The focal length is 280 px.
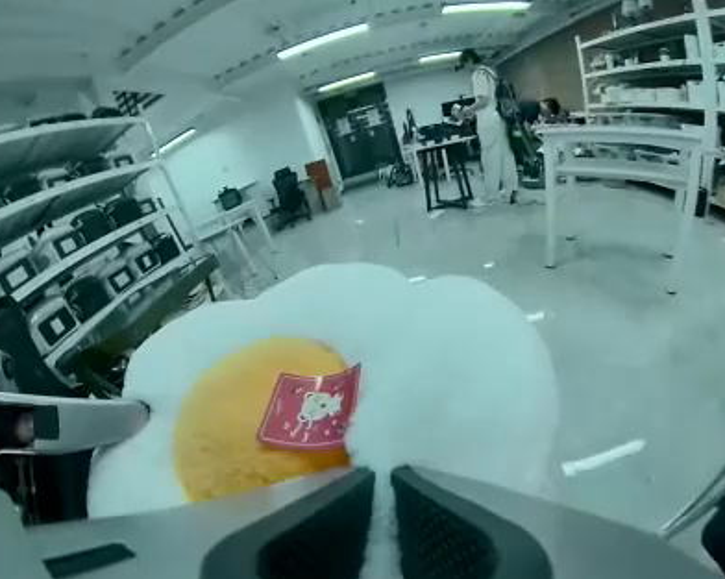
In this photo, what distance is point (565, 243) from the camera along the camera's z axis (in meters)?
1.66

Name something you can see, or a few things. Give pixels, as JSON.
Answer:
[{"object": "red tag", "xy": [311, 407]}]

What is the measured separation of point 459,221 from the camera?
2.61 metres

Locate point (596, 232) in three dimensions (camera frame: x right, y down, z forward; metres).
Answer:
(1.718, -0.489, 1.685)

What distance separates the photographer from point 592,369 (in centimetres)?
79.0

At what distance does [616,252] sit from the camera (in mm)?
1381

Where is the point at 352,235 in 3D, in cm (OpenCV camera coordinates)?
(-11.8, -61.1, 319.3)

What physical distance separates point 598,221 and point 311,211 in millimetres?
4702

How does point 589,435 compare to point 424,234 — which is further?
point 424,234

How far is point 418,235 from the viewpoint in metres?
2.54

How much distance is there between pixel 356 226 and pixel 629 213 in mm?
2938

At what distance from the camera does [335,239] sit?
10.750 ft

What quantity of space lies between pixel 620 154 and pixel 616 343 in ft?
10.61

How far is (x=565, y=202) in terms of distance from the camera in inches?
93.55

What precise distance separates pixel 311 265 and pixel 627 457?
2.62 metres

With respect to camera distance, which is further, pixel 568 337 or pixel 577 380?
pixel 568 337

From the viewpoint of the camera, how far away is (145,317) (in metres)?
0.76

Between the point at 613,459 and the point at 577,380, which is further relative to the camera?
the point at 577,380
